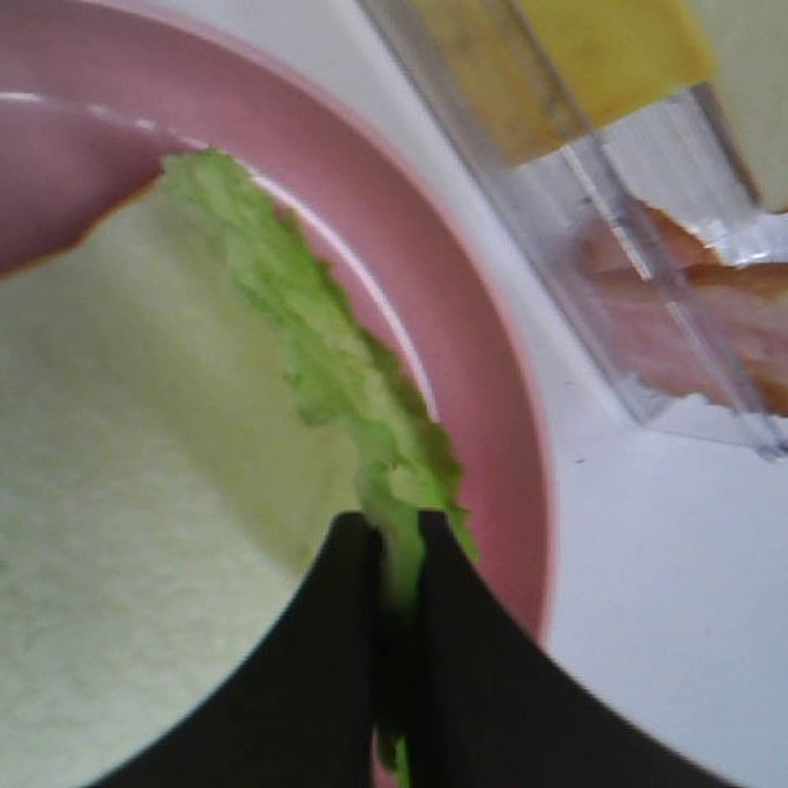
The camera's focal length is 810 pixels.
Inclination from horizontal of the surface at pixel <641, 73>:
89°
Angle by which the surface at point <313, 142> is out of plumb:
38°
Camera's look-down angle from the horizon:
62°
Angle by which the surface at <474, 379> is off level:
59°
